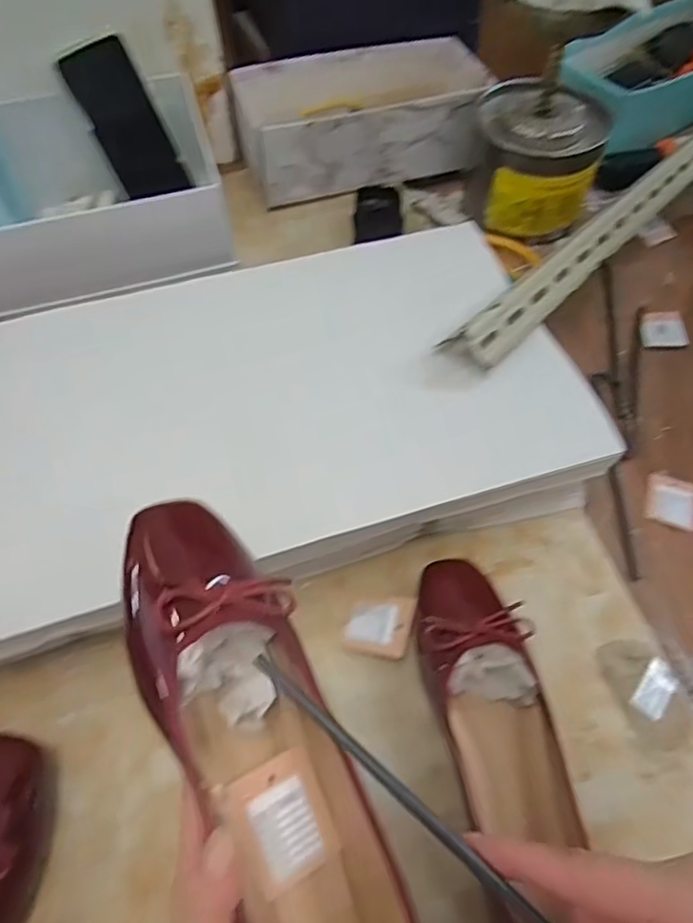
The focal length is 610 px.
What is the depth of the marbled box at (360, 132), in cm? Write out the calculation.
Edge pixels: (238, 129), (493, 81)
Actual span ≈ 29.7 cm
Span in pixels = √((493 - 238)² + (129 - 81)²) = 259 px
Distance from the camera = focal length × actual span / span in pixels = 610 × 29.7 / 259 = 69.9 cm
